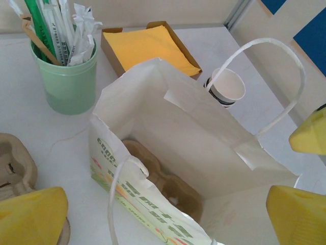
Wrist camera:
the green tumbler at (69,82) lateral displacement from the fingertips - 167 millimeters to the left
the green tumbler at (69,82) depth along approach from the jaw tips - 271 millimeters
